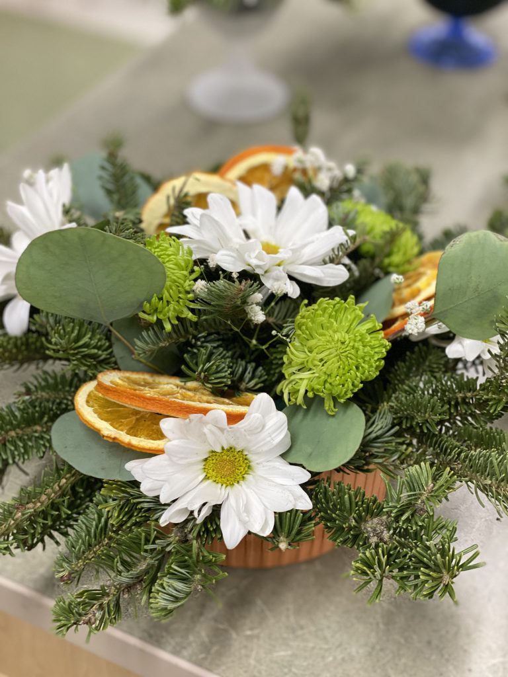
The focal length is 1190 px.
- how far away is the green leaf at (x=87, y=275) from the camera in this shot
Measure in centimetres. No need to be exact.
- Approximately 42cm.
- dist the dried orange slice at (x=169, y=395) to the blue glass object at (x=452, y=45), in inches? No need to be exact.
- Approximately 29in.
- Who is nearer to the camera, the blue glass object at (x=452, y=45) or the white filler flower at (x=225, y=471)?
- The white filler flower.
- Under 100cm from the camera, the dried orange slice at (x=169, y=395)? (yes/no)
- Yes.
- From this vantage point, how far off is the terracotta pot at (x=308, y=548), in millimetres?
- Approximately 494mm.
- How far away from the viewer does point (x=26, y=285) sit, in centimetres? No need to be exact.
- Approximately 42cm.
